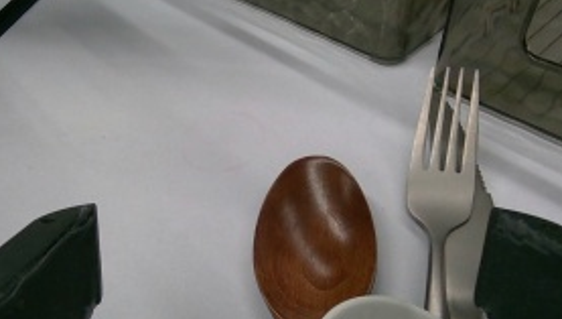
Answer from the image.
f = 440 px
Q: What's the depth of the spot at (80, 291) in this frame? (Unit: mm)
A: 72
Q: Camera distance of the spot at (412, 112)? (Unit: mm)
A: 207
Q: What's the range from the camera to the spot at (195, 19)? (Unit: mm)
A: 280
Q: What is the true 3D distance from the spot at (116, 169) to the spot at (195, 19)? (Unit: mm)
A: 129
Q: Depth to the spot at (61, 131), please. (Unit: mm)
A: 214
Q: From the camera, how far is the spot at (116, 169)? (Unit: mm)
A: 193
Q: Please report the distance between the lens and the spot at (506, 226). (Unit: mm)
A: 82
